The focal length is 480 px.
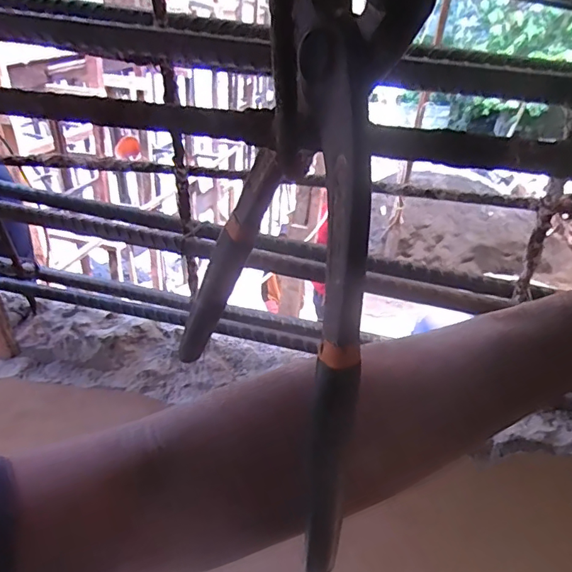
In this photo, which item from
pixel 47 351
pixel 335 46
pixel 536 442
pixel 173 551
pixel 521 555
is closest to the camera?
pixel 335 46

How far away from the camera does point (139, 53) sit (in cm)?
25.5

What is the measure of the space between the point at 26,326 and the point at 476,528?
16.00 inches

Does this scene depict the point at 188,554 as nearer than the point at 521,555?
Yes

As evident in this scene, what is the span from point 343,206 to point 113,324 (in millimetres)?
313

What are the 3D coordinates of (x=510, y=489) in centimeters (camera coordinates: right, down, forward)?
(15.5, 14.2, 32.0)

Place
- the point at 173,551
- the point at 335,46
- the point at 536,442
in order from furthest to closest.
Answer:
the point at 536,442
the point at 173,551
the point at 335,46

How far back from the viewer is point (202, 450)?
0.202m

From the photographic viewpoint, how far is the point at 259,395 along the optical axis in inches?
8.24

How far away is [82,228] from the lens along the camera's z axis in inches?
13.27

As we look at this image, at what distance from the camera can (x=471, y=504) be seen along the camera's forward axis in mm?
338

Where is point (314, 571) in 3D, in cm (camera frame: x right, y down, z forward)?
(1.2, 12.4, 19.4)

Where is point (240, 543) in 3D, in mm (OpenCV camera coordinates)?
(-22, 123, 214)

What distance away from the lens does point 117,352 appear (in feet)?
1.269

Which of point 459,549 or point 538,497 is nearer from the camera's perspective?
point 538,497

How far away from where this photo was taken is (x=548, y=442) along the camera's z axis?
11.79 inches

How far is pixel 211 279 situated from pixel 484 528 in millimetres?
289

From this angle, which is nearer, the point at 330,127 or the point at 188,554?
the point at 330,127

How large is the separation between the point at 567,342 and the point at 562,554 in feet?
0.714

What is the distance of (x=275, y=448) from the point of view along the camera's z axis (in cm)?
20.0

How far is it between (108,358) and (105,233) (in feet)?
0.357

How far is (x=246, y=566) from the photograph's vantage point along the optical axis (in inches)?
17.42

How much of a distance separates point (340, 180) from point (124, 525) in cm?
16.4
